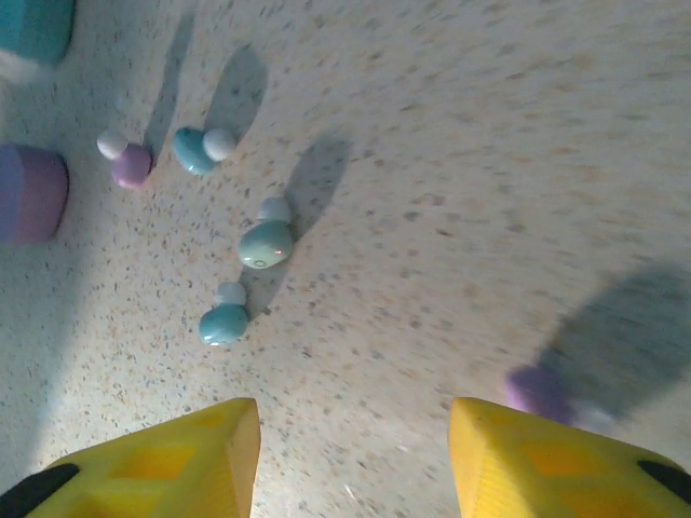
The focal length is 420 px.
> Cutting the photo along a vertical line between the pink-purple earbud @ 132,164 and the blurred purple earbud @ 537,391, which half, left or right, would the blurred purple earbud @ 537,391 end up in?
right
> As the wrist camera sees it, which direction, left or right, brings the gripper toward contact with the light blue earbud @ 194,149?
left
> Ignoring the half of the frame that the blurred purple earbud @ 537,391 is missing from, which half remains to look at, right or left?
right
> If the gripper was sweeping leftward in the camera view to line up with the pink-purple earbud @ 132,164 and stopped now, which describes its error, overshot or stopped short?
stopped short
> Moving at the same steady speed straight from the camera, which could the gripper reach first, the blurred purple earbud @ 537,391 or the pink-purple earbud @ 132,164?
the blurred purple earbud
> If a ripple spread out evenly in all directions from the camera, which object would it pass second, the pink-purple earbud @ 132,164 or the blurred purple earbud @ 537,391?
the pink-purple earbud
